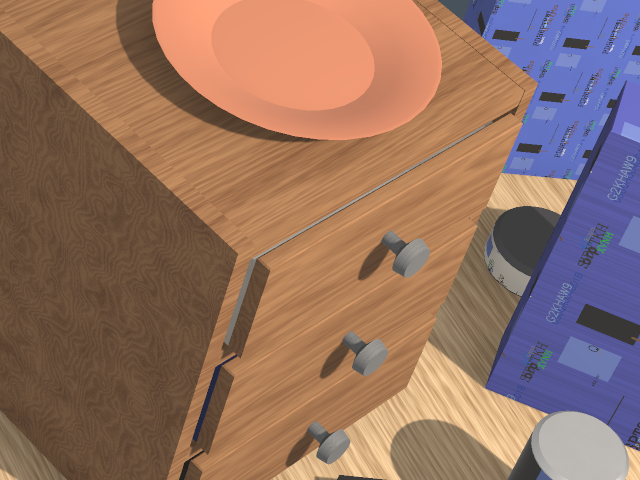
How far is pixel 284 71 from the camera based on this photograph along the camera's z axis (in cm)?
126.3

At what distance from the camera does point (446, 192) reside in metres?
1.30

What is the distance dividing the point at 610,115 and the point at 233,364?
355 mm

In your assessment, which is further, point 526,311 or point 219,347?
point 526,311

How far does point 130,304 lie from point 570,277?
372 millimetres

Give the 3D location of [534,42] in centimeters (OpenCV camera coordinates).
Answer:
(17.9, -16.5, 162.9)

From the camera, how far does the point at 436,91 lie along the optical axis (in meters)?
1.29

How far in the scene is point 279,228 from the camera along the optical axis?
1171mm

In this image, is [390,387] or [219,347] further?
[390,387]

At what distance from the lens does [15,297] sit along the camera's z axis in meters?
1.35

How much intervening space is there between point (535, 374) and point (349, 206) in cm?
37.2

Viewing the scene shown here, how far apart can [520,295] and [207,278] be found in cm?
51.6

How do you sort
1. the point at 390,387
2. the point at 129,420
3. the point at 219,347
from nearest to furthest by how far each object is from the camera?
the point at 219,347 → the point at 129,420 → the point at 390,387

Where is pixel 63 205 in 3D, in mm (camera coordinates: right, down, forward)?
(-166, -22, 1260)

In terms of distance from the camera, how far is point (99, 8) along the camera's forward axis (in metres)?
1.27

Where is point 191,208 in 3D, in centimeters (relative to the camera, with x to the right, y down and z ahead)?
(-7.7, -1.9, 116.4)

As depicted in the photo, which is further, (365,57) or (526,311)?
(526,311)

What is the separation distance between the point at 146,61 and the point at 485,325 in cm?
48.2

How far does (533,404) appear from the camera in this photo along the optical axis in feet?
5.12

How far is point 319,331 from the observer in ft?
4.26

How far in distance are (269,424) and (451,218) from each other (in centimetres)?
19.1

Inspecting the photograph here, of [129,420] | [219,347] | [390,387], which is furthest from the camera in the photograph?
[390,387]

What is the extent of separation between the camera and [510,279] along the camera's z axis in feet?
5.36
